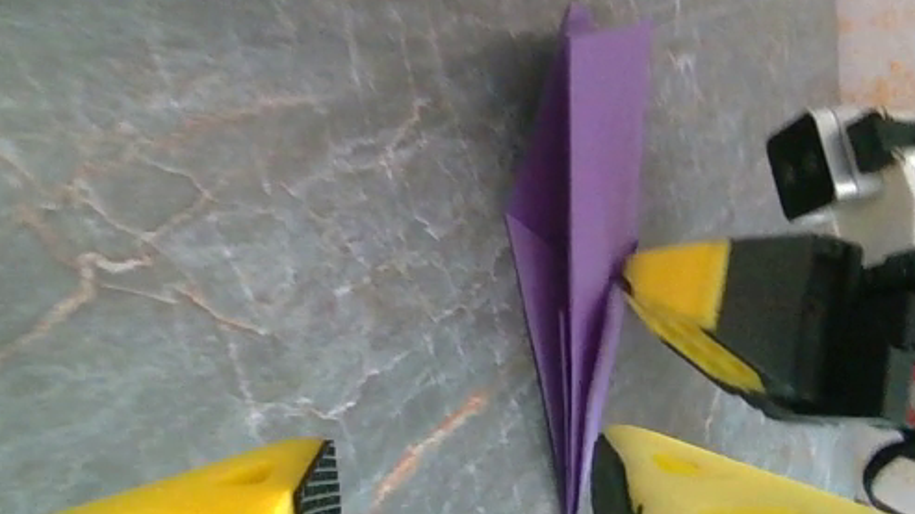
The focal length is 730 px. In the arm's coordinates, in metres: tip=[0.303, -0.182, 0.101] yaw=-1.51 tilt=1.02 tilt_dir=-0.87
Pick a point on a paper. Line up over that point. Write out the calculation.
Paper: pixel (578, 186)
Spot straight below the gripper: (119, 392)
Error right in the image ≈ 0.147 m
Error up in the image ≈ 0.050 m
Image right, in the arm's axes = (cos(yaw), sin(yaw)) = (cos(-1.51), sin(-1.51)) = (0.061, -0.998)
Image up, in the arm's axes = (-sin(yaw), cos(yaw)) = (0.998, 0.061)
Move = error right × image right + error up × image up = 0.147 × (0.061, -0.998) + 0.050 × (0.998, 0.061) = (0.059, -0.144) m
Goal = tip + move = (0.303, -0.182) + (0.059, -0.144) = (0.362, -0.326) m
Length of the move = √(0.059² + (-0.144)²) = 0.156 m
Lined up already (within 0.02 m)? 0.156 ≥ 0.02, so no
